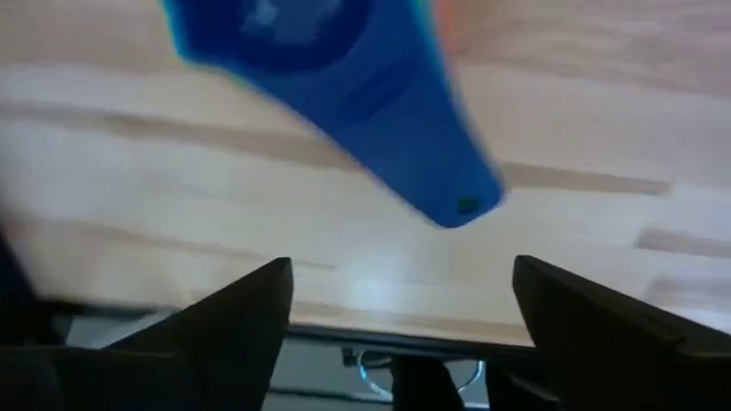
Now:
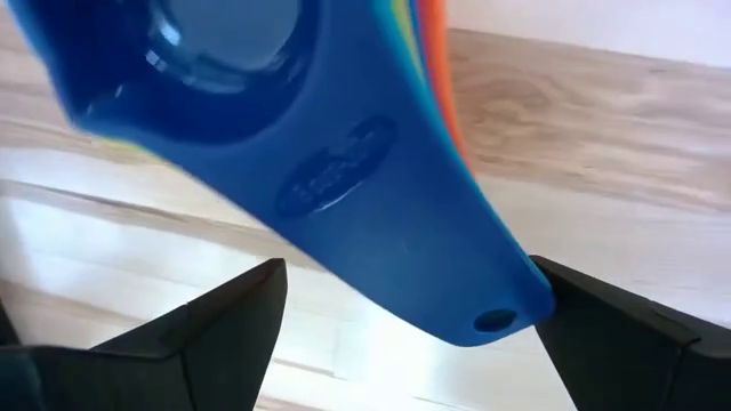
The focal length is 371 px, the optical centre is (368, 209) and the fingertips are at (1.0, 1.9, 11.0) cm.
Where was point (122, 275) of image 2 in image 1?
[137, 192]
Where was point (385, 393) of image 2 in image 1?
[378, 280]
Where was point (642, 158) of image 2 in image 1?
[583, 39]
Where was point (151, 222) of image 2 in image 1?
[160, 132]
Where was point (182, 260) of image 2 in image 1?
[195, 170]
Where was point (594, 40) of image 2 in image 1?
out of view
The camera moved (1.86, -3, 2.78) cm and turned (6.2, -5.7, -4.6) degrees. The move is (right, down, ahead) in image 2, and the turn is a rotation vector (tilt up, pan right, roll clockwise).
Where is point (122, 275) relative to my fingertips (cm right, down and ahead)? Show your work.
Same point in image 1: (137, 192)
Lens distortion: small
With the camera's turn undone = (137, 192) rotated by (-6.2, 5.7, 4.6) degrees = (186, 216)
Disparity in x = 186 − 122 = 64 px
Pixels from centre = 186 − 368 = -182 px
Depth = (focal length × move right − pixels from centre × move ahead) / disparity = (371 × 1.86 − (-182) × 2.78) / 64 = (690.06 − (-505.96)) / 64 = 1196.02 / 64 = 18.7 cm
Right of the camera = (x − centre x) × depth / focal length = (122 − 368) × 18.7 / 371 = -12.4 cm
Down from the camera = (y − centre y) × depth / focal length = (275 − 209) × 18.7 / 371 = 3.3 cm
Offset = (right, down, depth) − fingertips = (-12.4, 3.3, 18.7) − (1.0, 1.9, 11.0) = (-13.4, 1.4, 7.7) cm
Would closing now pinch that exact spot? no
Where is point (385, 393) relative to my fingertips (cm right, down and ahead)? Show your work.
Same point in image 1: (378, 280)
Lens distortion: small
With the camera's turn undone = (378, 280) rotated by (-6.2, 5.7, 4.6) degrees = (408, 325)
Disparity in y = 325 − 393 = -68 px
Pixels from centre = 325 − 209 = 116 px
Depth = (focal length × move down − pixels from centre × move ahead) / disparity = (371 × (-3) − 116 × 2.78) / (-68) = (-1113 − 322.48) / (-68) = -1435.48 / (-68) = 21.1 cm
Right of the camera = (x − centre x) × depth / focal length = (385 − 368) × 21.1 / 371 = 1.0 cm
Down from the camera = (y − centre y) × depth / focal length = (393 − 209) × 21.1 / 371 = 10.5 cm
Offset = (right, down, depth) − fingertips = (1.0, 10.5, 21.1) − (1.0, 1.9, 11.0) = (0.0, 8.6, 10.1) cm
Would closing now pinch that exact spot? no
